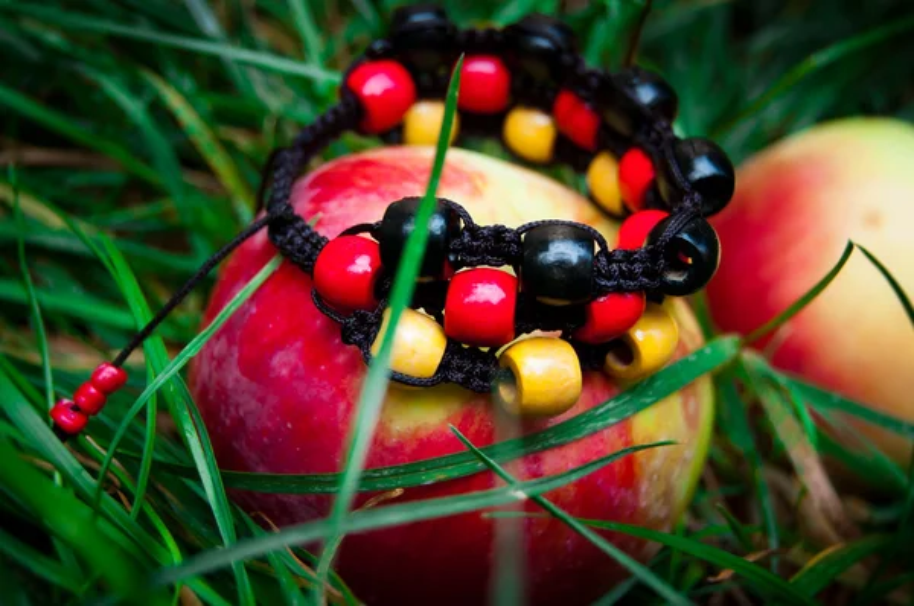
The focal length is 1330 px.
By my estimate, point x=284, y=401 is 19 cm from the camera.
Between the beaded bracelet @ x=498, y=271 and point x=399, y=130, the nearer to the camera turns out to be the beaded bracelet @ x=498, y=271.
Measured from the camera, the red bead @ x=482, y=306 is 18 cm away.
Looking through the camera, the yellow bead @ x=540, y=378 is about 18 cm away.
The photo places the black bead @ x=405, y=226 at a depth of 18 cm.
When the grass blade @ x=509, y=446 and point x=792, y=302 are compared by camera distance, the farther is point x=792, y=302.
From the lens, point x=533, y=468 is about 19 cm away.
